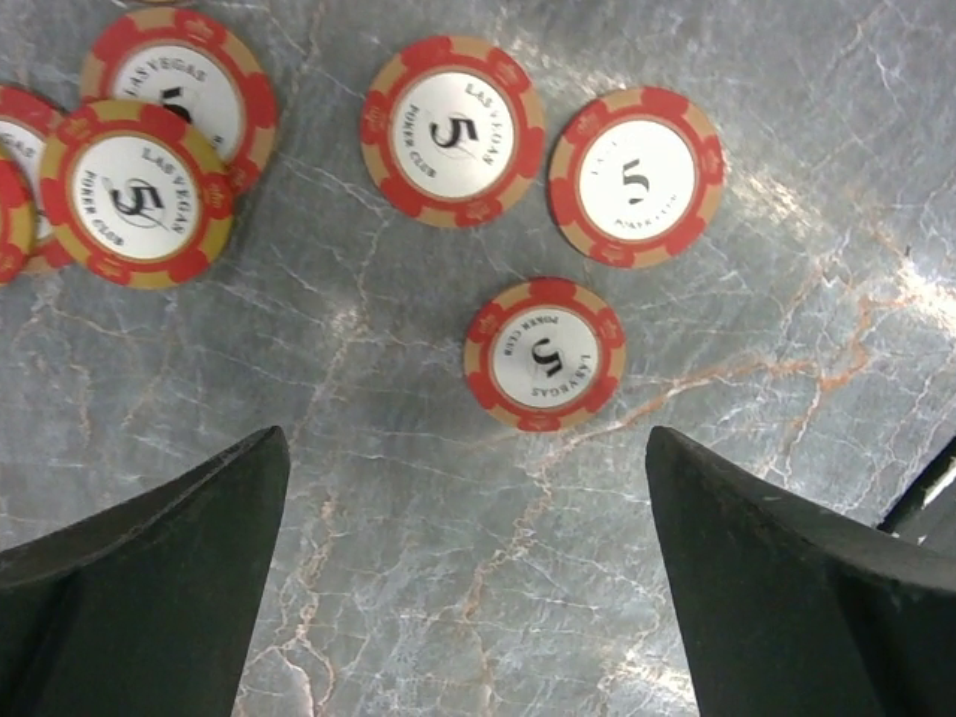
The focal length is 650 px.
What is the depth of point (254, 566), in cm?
12.4
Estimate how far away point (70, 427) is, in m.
0.16
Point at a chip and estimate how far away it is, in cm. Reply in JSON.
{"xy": [453, 111], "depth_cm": 13.9}
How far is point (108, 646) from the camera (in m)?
0.07
